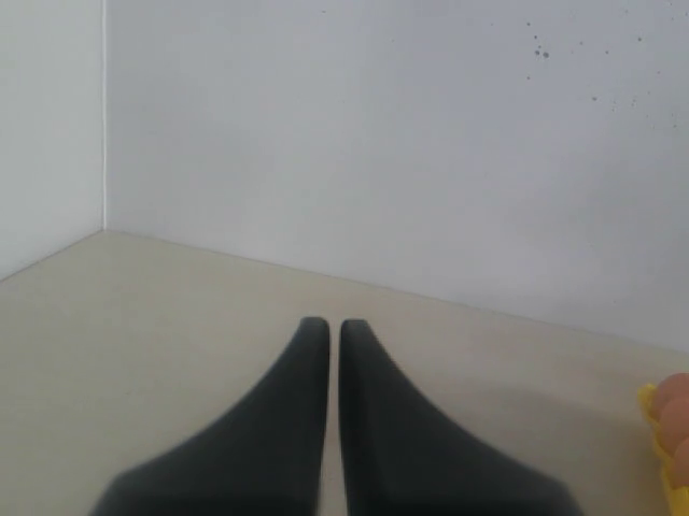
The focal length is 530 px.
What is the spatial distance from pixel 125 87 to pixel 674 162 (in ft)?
2.20

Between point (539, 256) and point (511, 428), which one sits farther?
point (539, 256)

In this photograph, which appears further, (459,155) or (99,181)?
(99,181)

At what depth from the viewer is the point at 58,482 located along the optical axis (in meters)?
0.36

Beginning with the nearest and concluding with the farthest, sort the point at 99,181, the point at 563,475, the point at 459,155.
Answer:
the point at 563,475
the point at 459,155
the point at 99,181

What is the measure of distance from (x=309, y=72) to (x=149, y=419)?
1.376 ft

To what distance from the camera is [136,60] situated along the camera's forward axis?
68.1cm

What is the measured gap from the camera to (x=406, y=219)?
68.2 centimetres

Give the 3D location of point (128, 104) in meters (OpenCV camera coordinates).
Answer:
(-0.282, -0.171, 0.703)

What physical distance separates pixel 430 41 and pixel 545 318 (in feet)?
1.24

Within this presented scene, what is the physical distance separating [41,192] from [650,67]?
2.291 ft

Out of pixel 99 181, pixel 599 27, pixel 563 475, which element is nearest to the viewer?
pixel 563 475

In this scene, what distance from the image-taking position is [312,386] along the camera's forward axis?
8.4 cm

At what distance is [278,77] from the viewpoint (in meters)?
0.65

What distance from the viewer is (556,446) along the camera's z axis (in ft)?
1.49

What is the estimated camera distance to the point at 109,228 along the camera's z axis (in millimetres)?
772

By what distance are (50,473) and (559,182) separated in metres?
0.57

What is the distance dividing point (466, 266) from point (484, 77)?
234 millimetres

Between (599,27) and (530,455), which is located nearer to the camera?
(530,455)

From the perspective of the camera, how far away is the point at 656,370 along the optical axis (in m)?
0.61

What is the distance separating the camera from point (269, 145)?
26.85 inches

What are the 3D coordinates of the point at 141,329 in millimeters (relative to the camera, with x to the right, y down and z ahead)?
(-204, 97, 541)

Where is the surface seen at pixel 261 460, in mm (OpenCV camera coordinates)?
(-9, 26, 61)
